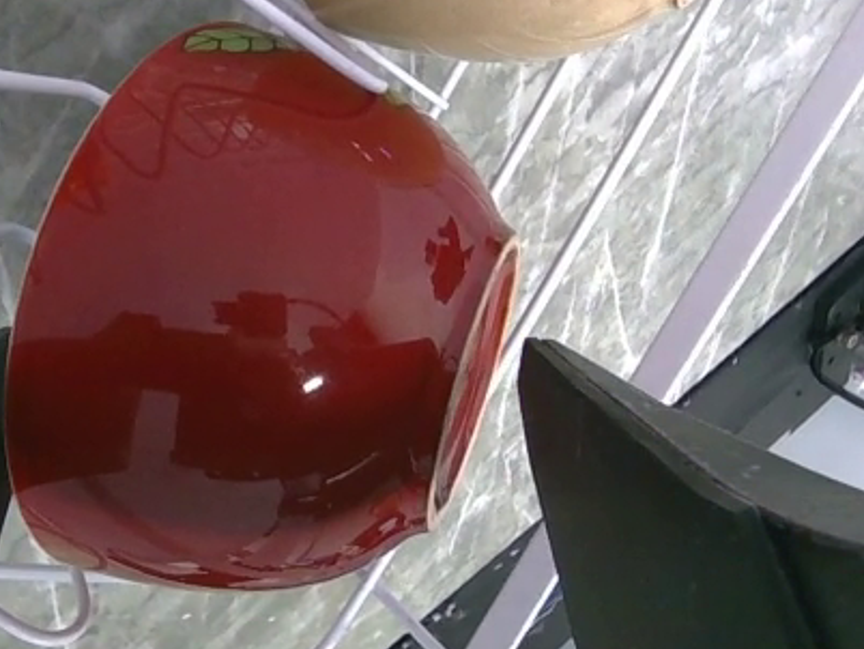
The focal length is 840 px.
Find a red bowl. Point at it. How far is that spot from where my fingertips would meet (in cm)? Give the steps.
Where the fingertips would meet: pixel (277, 352), depth ≈ 14.9 cm
Red bowl: pixel (263, 310), depth ≈ 12.2 cm
Ahead = object depth - fingertip depth = 12.2 - 14.9 = -2.7 cm
Right of the fingertips ≈ -0.1 cm
Down from the fingertips ≈ -0.9 cm
Straight-line distance = √(ahead² + right² + down²) = √((-2.7)² + (-0.1)² + (-0.9)²) = 2.8 cm
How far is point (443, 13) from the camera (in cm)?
14.9
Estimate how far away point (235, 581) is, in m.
0.14
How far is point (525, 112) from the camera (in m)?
0.30
